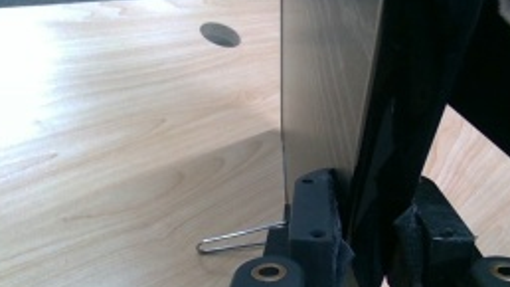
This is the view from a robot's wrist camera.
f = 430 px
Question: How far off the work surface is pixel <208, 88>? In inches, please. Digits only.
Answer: 0.0

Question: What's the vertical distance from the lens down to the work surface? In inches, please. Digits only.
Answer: 11.1

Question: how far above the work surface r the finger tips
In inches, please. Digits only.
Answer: 8.2

